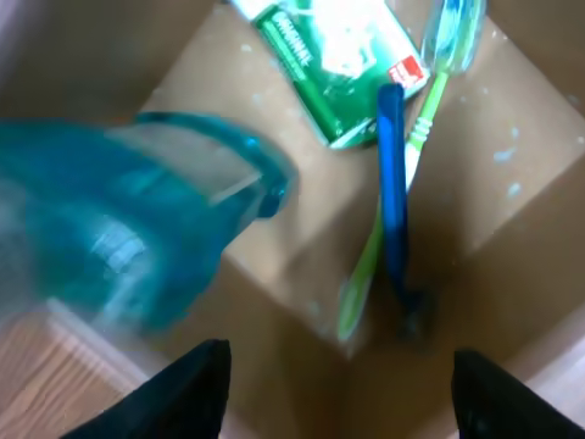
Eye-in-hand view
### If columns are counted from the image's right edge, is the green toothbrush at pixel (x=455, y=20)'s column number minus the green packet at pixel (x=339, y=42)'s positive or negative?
Negative.

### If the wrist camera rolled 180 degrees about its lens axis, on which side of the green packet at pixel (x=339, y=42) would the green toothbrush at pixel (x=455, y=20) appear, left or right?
Left.

